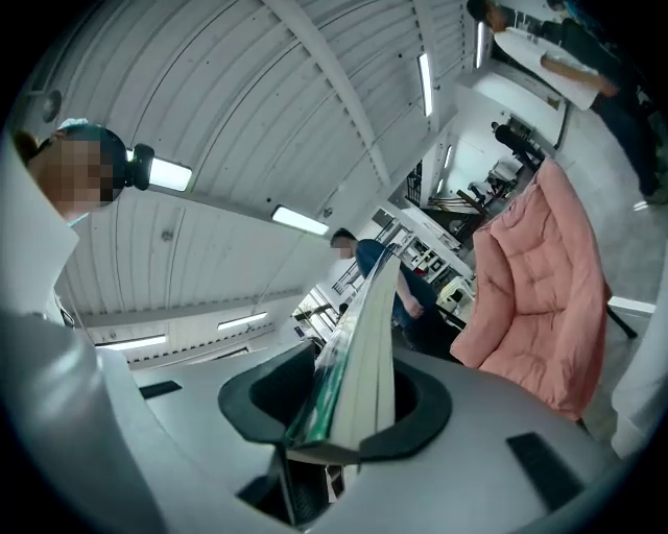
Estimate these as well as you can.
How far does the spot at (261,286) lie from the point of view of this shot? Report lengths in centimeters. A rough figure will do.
327 centimeters

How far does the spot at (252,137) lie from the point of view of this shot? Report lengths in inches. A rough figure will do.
49 inches

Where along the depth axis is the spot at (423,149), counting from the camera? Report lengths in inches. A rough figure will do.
125 inches

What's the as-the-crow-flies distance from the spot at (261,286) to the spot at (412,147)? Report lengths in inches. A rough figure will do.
195 inches

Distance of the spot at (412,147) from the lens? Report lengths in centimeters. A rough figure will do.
318 centimeters

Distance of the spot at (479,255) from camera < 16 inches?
nope

